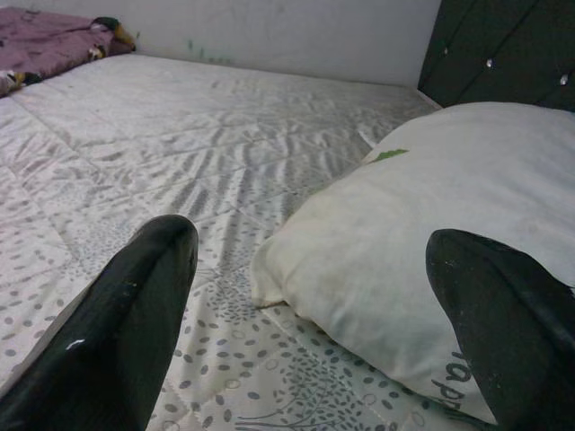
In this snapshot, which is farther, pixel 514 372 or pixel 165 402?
pixel 165 402

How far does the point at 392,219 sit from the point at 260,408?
0.168 metres

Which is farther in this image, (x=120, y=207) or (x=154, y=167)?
(x=154, y=167)

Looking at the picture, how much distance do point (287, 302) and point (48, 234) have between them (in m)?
0.272

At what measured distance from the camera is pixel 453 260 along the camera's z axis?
0.091 meters

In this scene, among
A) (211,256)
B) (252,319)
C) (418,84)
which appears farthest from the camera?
(418,84)

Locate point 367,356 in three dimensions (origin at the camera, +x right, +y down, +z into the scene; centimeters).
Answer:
(6.0, 11.1, 28.5)

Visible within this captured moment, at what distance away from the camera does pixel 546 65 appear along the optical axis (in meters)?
0.720

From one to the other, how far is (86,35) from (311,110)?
0.819 metres

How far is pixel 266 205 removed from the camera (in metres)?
0.508

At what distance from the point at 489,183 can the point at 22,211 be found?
489 millimetres

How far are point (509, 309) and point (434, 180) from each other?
0.247m

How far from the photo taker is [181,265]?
0.090 metres

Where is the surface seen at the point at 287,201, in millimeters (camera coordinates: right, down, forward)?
(-3, -19, 523)

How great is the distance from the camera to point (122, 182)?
511mm

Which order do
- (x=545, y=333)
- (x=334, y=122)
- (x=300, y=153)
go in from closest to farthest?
(x=545, y=333) → (x=300, y=153) → (x=334, y=122)

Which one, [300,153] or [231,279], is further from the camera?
[300,153]

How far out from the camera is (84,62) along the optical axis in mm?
1077

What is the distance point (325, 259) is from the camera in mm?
288

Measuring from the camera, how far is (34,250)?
1.207ft

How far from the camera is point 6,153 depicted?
0.545 m

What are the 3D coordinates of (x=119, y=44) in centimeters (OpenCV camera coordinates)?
(-58.0, -58.2, 123.3)

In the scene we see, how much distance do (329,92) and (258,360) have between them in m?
1.007
